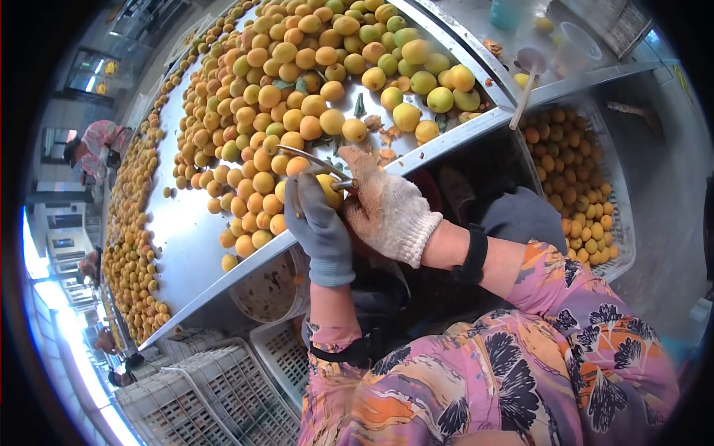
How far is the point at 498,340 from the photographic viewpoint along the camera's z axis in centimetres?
19.8

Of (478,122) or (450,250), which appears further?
(478,122)

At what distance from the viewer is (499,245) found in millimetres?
223

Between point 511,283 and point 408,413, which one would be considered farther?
point 511,283

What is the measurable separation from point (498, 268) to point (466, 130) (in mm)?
193

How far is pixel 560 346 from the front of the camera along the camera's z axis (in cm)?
13.5

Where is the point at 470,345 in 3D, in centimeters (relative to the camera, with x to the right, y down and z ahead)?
(11.3, 13.4, 22.5)

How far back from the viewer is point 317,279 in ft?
0.836

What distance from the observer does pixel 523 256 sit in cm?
21.0

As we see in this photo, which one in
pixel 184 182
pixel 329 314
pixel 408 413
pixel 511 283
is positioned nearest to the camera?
pixel 408 413

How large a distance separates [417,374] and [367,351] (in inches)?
3.99

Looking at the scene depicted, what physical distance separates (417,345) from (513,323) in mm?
128

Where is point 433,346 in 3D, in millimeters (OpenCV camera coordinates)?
(76, 147, 256)

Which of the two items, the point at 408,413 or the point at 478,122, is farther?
the point at 478,122

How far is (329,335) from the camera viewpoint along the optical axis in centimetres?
25.2

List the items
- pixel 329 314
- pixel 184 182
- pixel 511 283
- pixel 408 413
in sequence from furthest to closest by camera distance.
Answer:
1. pixel 184 182
2. pixel 329 314
3. pixel 511 283
4. pixel 408 413

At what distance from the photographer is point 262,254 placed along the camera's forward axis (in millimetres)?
365

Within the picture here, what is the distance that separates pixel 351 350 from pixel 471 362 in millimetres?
154

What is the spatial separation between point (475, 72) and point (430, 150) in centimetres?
16.5

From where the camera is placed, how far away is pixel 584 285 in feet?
0.532

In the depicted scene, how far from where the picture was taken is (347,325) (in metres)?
0.267

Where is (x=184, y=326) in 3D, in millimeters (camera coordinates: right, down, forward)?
(-1306, 666, 1072)

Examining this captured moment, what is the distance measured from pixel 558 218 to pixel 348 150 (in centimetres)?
29.3
